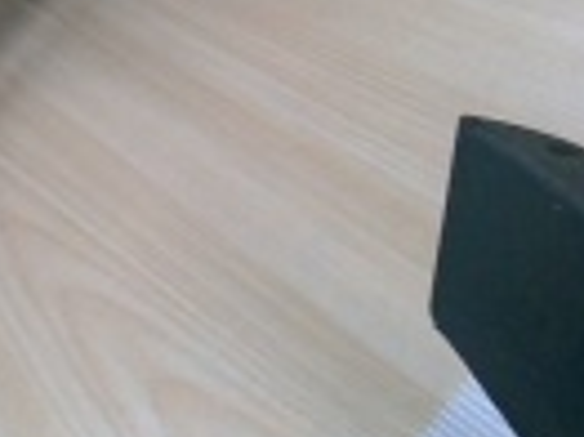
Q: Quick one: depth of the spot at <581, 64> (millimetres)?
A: About 220 mm.
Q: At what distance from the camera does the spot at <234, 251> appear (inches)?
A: It's about 9.3 in away.
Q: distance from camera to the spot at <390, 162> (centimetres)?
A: Roughly 22.9 cm.
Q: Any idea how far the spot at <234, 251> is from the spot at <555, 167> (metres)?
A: That's roughly 0.149 m.
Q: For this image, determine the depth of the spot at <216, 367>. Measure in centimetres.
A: 22.3 cm, roughly.
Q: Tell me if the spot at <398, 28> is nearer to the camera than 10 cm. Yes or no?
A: no
